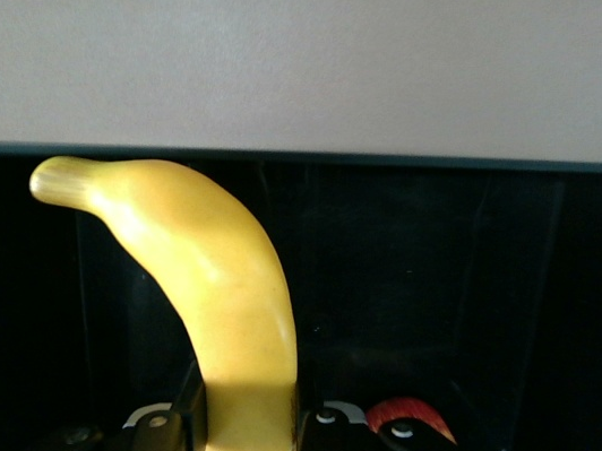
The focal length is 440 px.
Prompt: What is the depth value of the long curved yellow banana at (216, 282)? Answer in a sentence.
Response: The depth is 131 millimeters.

Prompt: Which is farther from the spot the photo was taken from, the spot at pixel (320, 10) or the spot at pixel (119, 155)? Answer in a sentence.
Response: The spot at pixel (320, 10) is farther.

